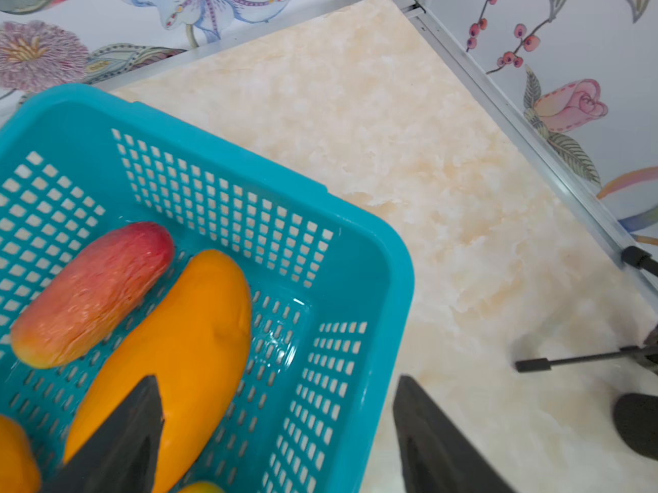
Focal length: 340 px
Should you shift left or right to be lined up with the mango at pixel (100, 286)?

left

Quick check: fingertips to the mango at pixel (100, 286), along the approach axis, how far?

approximately 12.1 cm

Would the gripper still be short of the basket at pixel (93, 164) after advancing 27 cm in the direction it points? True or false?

false

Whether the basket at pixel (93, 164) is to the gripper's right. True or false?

false

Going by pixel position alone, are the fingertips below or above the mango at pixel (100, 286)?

below

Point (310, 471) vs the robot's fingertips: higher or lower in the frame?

lower

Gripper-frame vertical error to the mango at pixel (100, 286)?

down by 6.0 cm

